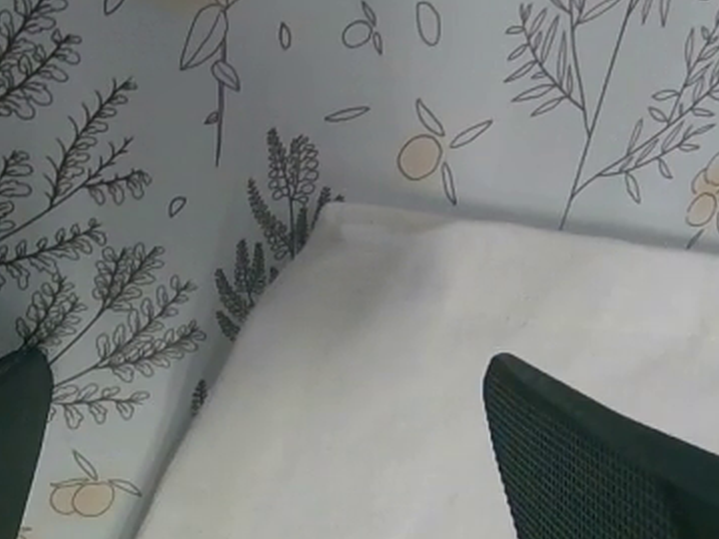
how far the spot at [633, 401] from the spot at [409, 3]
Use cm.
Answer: 12.2
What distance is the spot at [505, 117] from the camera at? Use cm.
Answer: 16.0
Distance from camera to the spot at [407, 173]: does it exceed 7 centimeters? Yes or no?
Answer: yes
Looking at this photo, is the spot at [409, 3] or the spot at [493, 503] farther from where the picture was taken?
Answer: spot at [493, 503]
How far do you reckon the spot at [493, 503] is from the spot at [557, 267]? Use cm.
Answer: 6.8
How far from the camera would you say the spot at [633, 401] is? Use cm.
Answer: 20.9
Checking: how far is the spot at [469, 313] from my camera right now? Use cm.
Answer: 17.8
